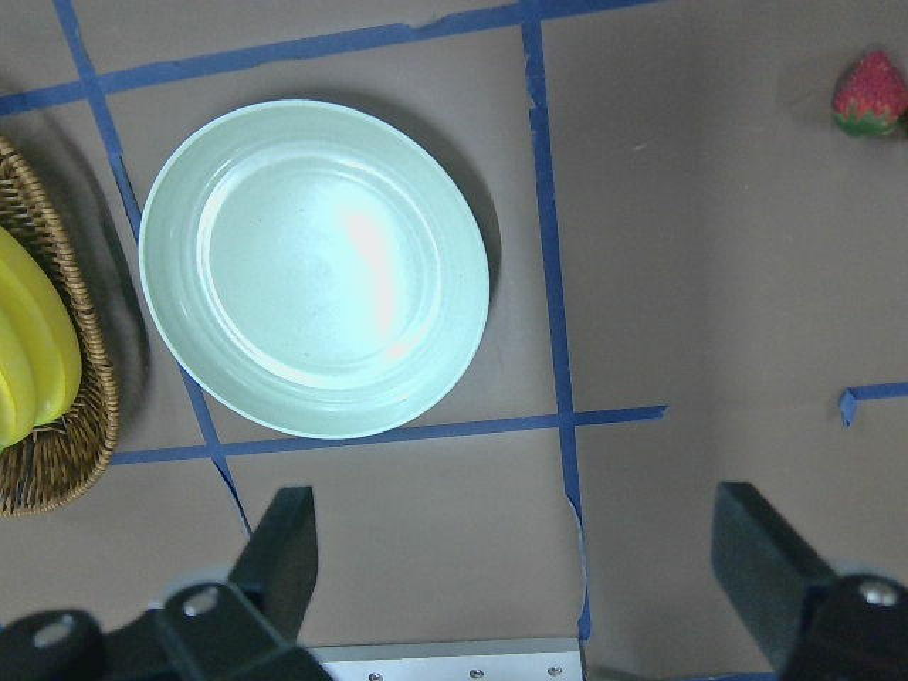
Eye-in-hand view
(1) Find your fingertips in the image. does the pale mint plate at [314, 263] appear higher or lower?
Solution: higher
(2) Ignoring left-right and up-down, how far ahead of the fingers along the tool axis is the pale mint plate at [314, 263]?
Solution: around 23.4 centimeters
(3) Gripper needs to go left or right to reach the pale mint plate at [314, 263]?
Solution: left
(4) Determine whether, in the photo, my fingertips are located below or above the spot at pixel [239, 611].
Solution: above
